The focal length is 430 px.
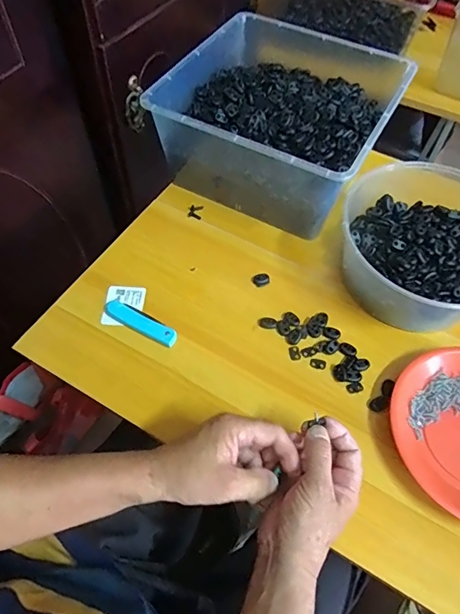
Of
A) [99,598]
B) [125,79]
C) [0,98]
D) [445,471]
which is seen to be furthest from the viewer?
[125,79]

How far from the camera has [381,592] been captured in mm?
758

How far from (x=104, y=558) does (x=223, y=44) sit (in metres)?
0.738

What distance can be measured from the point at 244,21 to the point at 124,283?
49.2cm

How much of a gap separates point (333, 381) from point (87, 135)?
55.4 cm

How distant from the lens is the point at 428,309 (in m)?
0.518

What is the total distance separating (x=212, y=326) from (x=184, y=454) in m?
0.212

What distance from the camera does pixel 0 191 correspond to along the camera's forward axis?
614 millimetres

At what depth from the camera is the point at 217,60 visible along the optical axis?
701 mm

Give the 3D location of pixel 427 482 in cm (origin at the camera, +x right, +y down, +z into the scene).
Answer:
(20.0, 17.8, 44.1)

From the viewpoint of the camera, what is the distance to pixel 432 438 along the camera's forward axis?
19.12 inches

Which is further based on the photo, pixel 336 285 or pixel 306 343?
pixel 336 285

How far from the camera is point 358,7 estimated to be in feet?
2.994

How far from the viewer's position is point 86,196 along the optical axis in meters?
0.778

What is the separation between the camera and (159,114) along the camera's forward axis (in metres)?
0.569

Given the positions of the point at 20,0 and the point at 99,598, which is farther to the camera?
the point at 20,0

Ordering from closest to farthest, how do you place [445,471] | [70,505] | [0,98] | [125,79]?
1. [70,505]
2. [445,471]
3. [0,98]
4. [125,79]

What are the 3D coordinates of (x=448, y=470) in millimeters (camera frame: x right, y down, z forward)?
(237, 177, 470)

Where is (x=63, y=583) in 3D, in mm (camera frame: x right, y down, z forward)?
(-158, 263, 411)

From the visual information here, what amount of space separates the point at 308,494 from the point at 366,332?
25.5 cm

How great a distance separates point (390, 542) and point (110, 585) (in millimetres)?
284

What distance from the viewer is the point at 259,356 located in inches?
21.14
